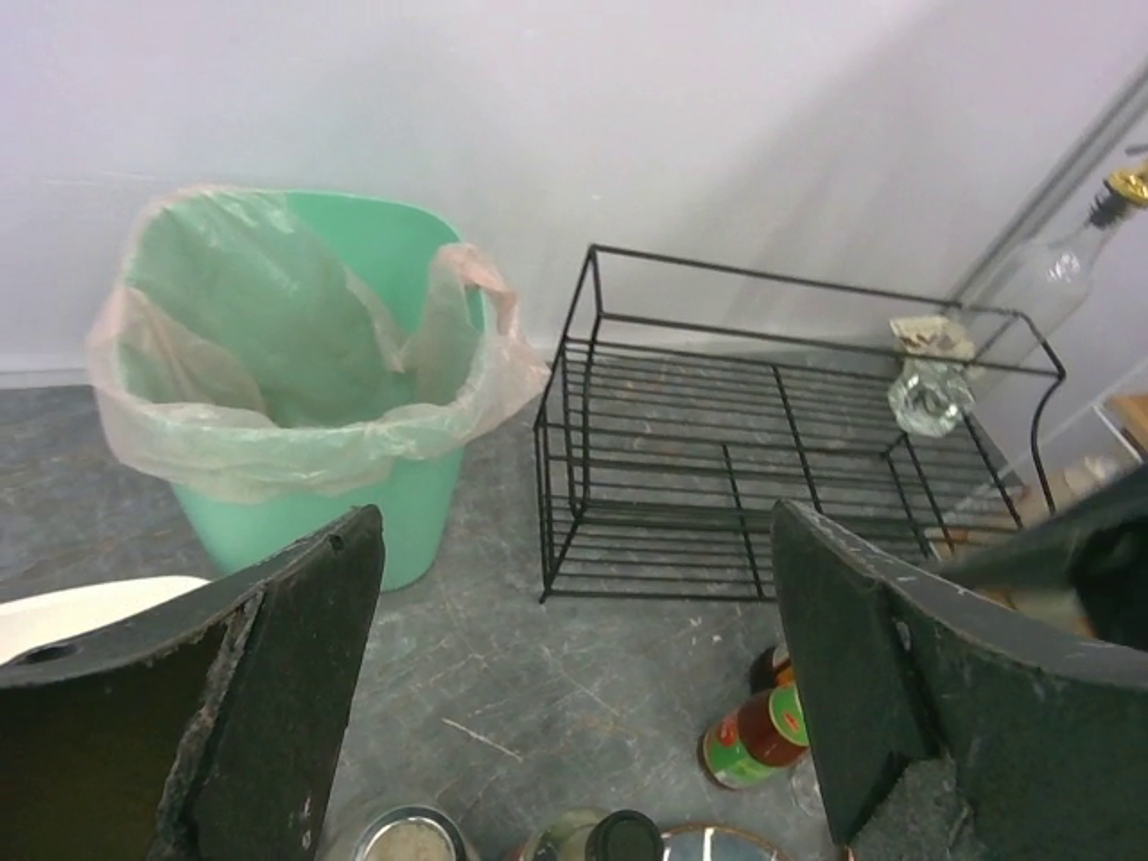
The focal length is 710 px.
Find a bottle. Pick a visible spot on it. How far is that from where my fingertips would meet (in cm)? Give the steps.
Where the fingertips would meet: at (573, 524), depth ≈ 14.9 cm
Bottle: at (759, 739), depth ≈ 50.0 cm
Forward = object depth − fingertip depth = 50.0 − 14.9 = 35.1 cm
Right of the fingertips ≈ 12.7 cm
Down from the fingertips ≈ 20.1 cm
Distance = √(forward² + right² + down²) = √(35.1² + 12.7² + 20.1²) = 42.4 cm
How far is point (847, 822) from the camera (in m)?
0.108
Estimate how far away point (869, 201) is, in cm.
80.7
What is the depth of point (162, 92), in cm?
51.1
